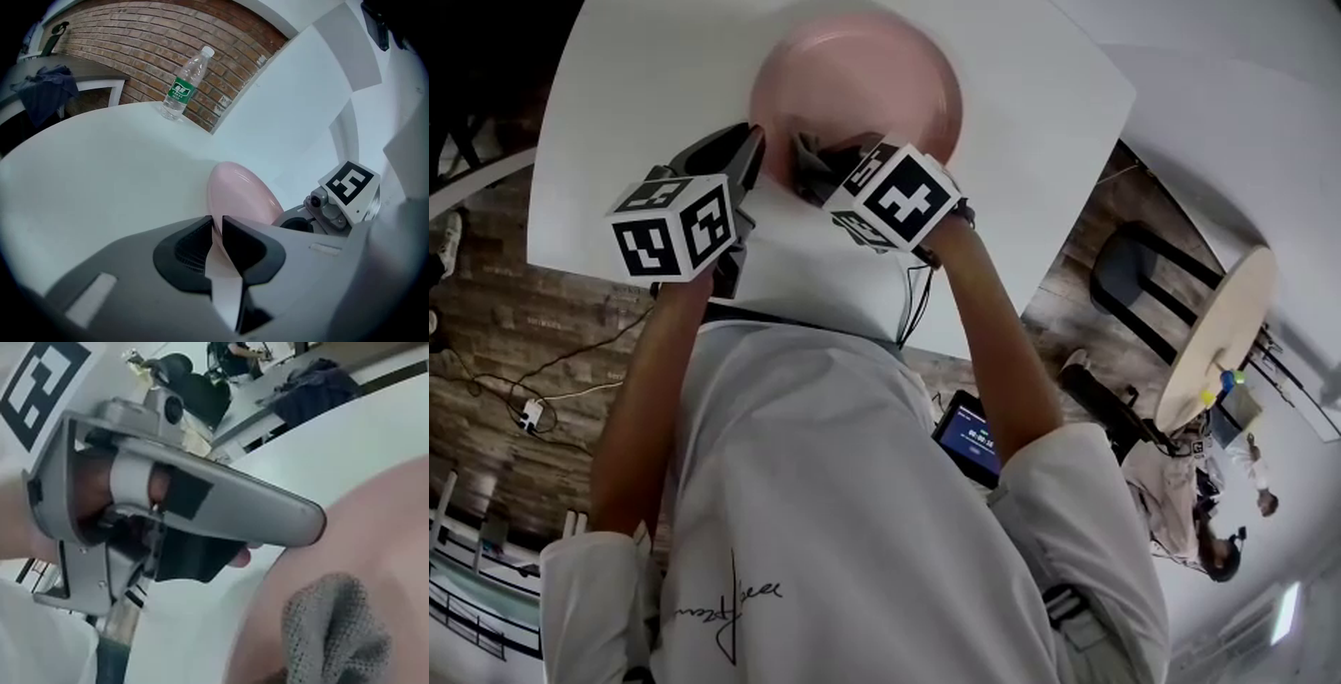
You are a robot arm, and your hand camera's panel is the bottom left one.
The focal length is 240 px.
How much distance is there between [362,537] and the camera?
0.393ft

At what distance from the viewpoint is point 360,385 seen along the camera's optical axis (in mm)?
605

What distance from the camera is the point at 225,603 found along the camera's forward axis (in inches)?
7.40

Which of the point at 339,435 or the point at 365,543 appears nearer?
the point at 365,543

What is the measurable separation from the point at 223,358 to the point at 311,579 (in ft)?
11.103

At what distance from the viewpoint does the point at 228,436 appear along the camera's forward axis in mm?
771

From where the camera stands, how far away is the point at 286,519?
115 millimetres

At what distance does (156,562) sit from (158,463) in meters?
0.078

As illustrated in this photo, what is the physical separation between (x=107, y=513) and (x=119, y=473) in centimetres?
2.9

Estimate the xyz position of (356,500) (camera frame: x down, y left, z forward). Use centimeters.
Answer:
(-1.1, -8.0, 12.5)

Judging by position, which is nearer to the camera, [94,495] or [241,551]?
[94,495]

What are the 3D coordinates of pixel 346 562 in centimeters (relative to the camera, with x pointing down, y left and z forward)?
(2.6, -7.2, 11.9)

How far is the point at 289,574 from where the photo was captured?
0.124m

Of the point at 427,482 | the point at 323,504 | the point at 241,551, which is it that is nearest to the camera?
the point at 427,482

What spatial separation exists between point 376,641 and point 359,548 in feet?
0.188

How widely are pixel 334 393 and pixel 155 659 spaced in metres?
0.721

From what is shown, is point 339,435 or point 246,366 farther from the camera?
point 246,366

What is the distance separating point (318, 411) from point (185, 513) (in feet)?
2.207

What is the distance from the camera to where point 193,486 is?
0.114 metres

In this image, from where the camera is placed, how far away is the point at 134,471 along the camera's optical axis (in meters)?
0.120

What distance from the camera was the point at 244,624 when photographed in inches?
4.50

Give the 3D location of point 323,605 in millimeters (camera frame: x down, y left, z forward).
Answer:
(36, -41, 84)

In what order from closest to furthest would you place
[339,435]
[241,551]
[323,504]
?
[241,551] → [323,504] → [339,435]
